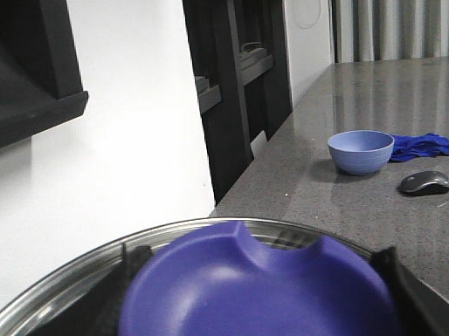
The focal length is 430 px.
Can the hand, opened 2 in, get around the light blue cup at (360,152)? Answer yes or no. no
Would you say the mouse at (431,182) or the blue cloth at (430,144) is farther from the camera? blue cloth
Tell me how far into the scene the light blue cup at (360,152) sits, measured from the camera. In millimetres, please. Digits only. 893
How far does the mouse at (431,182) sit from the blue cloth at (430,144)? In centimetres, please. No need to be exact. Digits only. 22
